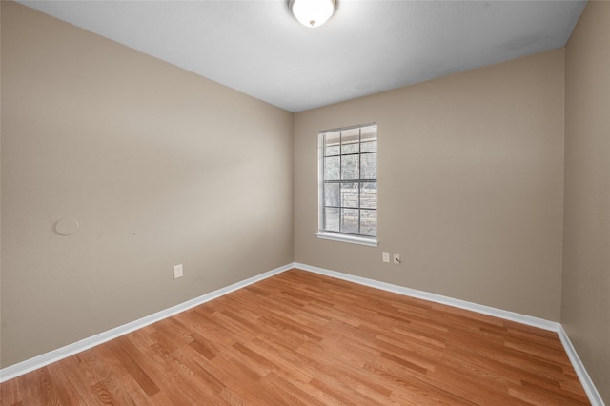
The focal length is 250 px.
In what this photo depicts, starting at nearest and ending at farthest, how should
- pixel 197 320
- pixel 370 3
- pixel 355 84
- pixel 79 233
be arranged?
pixel 370 3
pixel 79 233
pixel 197 320
pixel 355 84

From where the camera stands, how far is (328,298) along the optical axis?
2871 millimetres

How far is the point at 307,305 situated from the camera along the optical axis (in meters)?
2.71

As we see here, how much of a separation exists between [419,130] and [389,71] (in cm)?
74

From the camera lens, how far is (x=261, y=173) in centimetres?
349

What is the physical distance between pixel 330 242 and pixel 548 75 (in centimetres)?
282

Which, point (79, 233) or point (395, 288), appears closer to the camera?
point (79, 233)

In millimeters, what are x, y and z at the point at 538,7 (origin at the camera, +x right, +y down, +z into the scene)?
(1561, -1307, 1670)

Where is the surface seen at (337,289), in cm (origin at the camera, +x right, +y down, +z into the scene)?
(41, 108, 314)

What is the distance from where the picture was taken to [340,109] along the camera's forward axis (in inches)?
137

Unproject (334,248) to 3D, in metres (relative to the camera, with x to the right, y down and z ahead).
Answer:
(0.42, 0.65, 3.58)

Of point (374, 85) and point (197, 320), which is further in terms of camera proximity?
point (374, 85)

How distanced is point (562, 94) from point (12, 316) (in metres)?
4.50

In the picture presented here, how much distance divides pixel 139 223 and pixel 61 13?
5.32ft

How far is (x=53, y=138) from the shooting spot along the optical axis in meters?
1.82

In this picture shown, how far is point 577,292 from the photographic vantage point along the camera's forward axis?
1796mm

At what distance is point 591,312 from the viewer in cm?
154

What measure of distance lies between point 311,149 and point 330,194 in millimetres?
750

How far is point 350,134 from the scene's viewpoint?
3.52 meters

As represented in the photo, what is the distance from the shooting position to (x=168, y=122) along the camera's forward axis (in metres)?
2.47

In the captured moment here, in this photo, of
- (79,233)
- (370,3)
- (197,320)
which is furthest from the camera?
(197,320)

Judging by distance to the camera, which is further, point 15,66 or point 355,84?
point 355,84

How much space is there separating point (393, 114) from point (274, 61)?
4.97 ft
